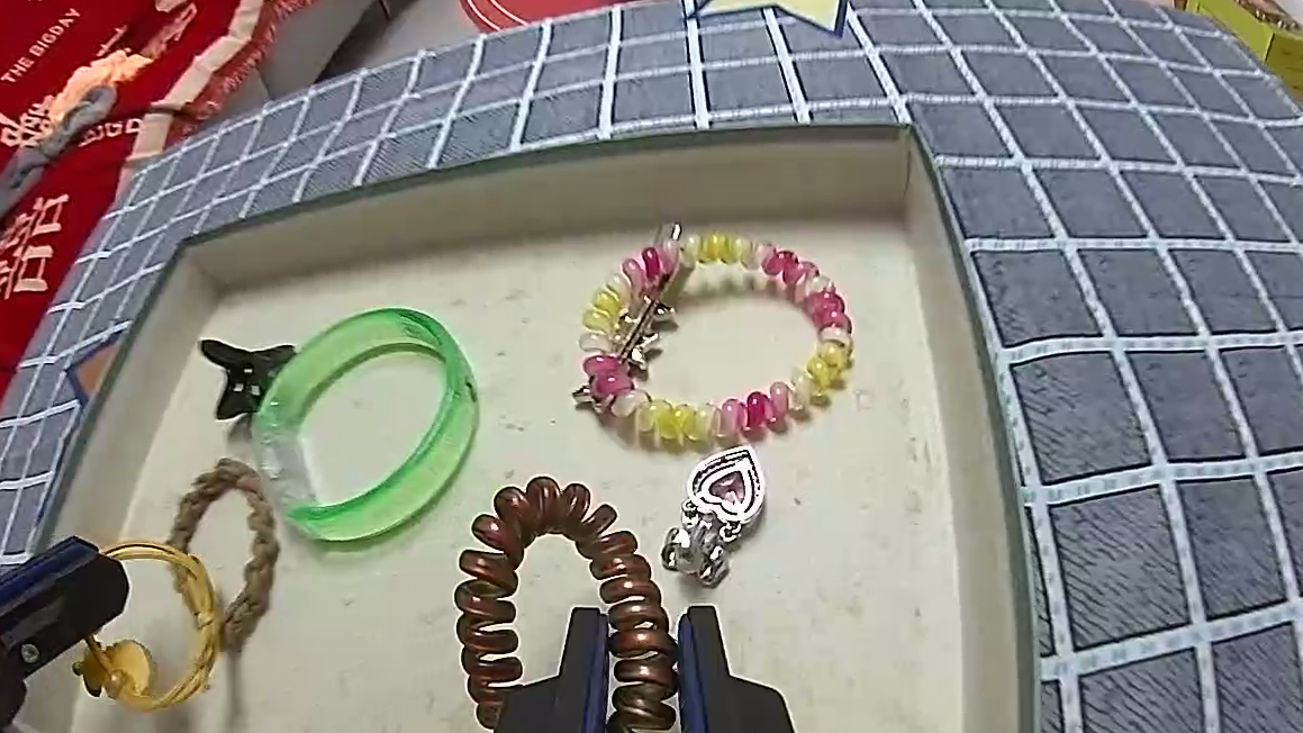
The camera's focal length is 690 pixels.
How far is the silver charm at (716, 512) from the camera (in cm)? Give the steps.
Real size ≈ 3.4 cm
Opposite edges: (690, 572), (747, 446)
Apparent size = √((747 - 690)² + (572 - 446)²) = 138 px
Distance from the camera = focal length · real size / apparent size = 690 · 3.4 / 138 = 17.0 cm
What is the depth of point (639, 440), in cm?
18.1
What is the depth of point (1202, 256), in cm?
17.3
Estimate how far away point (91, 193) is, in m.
0.75
